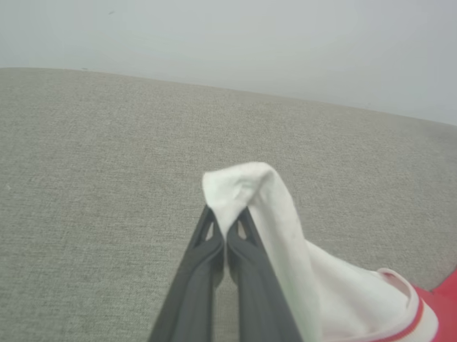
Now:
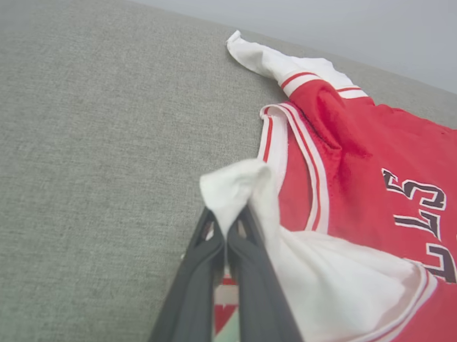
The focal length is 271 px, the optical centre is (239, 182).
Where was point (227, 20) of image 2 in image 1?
[207, 82]
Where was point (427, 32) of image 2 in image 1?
[378, 71]
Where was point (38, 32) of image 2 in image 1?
[49, 101]
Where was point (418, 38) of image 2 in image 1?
[372, 77]
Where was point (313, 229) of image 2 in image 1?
hidden
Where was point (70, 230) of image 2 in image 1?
[68, 234]
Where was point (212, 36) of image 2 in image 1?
[188, 93]
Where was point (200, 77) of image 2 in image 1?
[177, 122]
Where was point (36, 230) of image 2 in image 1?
[41, 235]
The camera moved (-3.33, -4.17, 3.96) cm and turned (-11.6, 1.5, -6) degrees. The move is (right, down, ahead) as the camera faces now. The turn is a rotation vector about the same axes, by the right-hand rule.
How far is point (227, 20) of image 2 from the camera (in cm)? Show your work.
Same point in image 1: (207, 82)
Lens distortion: small
With the camera's turn undone = (207, 82) rotated by (11.6, -1.5, 6) degrees = (211, 10)
Disparity in x = 211 − 227 = -16 px
Pixels from centre = 211 − 239 = -28 px
Depth = (focal length × move right − pixels from centre × move ahead) / disparity = (271 × (-3.33) − (-28) × 3.96) / (-16) = (-902.43 − (-110.88)) / (-16) = -791.55 / (-16) = 49.5 cm
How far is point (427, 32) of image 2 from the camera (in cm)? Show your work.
Same point in image 1: (378, 71)
Lens distortion: too large to triangulate
Depth by eye ≈ 49.5 cm
